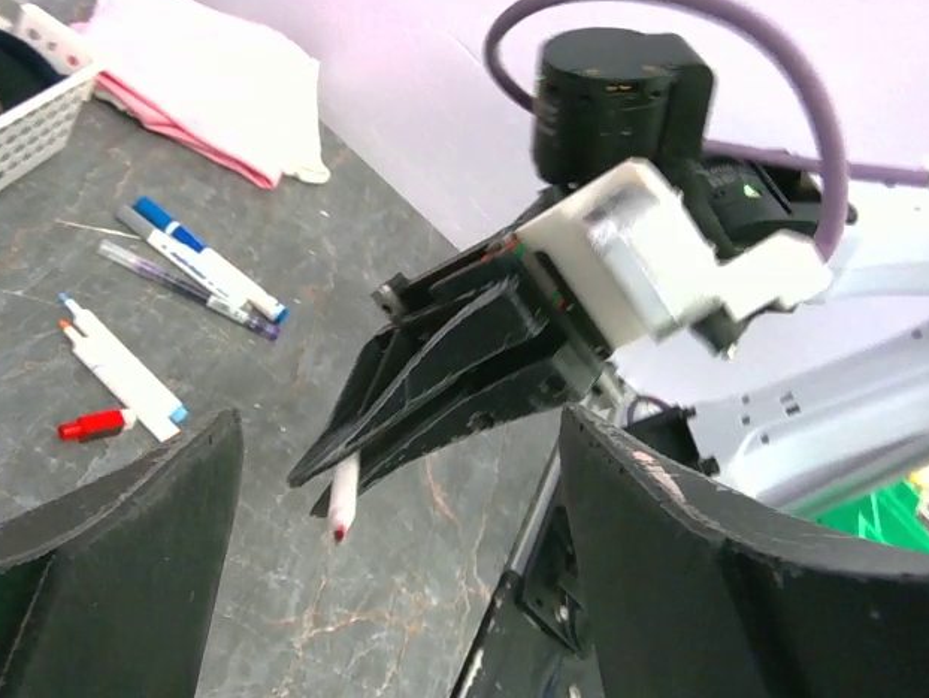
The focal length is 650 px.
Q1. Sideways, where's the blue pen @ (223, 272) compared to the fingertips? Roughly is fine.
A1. left: 0.14 m

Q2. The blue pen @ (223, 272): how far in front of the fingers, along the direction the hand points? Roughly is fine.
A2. about 0.28 m

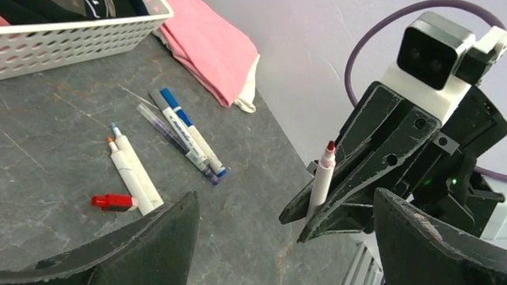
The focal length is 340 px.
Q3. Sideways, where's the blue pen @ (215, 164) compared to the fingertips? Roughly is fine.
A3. left: 0.10 m

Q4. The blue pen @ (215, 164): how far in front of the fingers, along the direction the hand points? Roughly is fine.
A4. about 0.21 m

